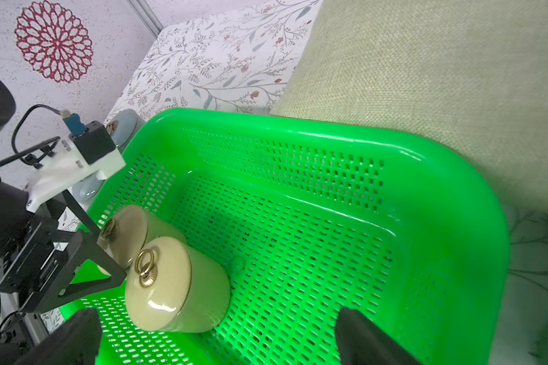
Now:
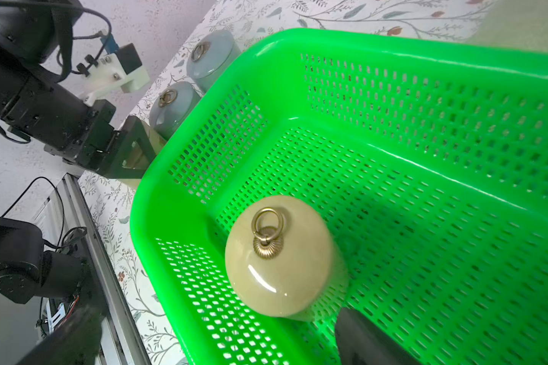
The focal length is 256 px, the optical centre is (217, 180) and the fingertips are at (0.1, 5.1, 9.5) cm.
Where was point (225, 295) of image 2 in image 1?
[143, 331]
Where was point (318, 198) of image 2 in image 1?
[216, 230]
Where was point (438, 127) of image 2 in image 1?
[276, 166]
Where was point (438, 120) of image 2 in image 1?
[274, 162]
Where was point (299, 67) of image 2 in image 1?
[184, 134]
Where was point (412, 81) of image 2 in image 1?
[249, 140]
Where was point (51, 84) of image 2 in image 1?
out of view
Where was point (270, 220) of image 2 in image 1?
[147, 258]
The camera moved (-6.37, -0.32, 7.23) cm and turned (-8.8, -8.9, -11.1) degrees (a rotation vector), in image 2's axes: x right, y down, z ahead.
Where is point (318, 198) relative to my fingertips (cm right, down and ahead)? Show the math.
In image 1: (216, 230)
Lens distortion: small
Without the rotation = (216, 230) rotated by (8.8, 8.9, 11.1) degrees = (250, 193)
Shift in x = 250 - 318 = -68 px
Pixels from centre = 250 - 217 = 33 px
Depth = (focal length × move right - pixels from centre × move ahead) / shift = (256 × (-6.37) - 33 × 7.23) / (-68) = (-1630.72 - 238.59) / (-68) = -1869.31 / (-68) = 27.5 cm
Right of the camera = (x - centre x) × depth / focal length = (318 - 217) × 27.5 / 256 = 10.8 cm
Down from the camera = (y - centre y) × depth / focal length = (198 - 180) × 27.5 / 256 = 1.9 cm
From the fingertips = (right, down, depth) - fingertips = (10.8, 1.9, 27.5) - (0.1, 5.1, 9.5) = (10.7, -3.2, 18.0) cm
Would closing now pinch that exact spot? no
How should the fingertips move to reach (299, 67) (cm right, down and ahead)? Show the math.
In image 1: (184, 134)
Lens distortion: small
Without the rotation = (184, 134) rotated by (8.8, 8.9, 11.1) degrees = (237, 91)
Shift in x = 237 - 299 = -62 px
Pixels from centre = 237 - 217 = 20 px
Depth = (focal length × move right - pixels from centre × move ahead) / shift = (256 × (-6.37) - 20 × 7.23) / (-62) = (-1630.72 - 144.6) / (-62) = -1775.32 / (-62) = 28.6 cm
Right of the camera ≈ 9.2 cm
Down from the camera ≈ -11.8 cm
From the fingertips = (right, down, depth) - fingertips = (9.2, -11.8, 28.6) - (0.1, 5.1, 9.5) = (9.1, -16.9, 19.1) cm
Would closing now pinch that exact spot? no
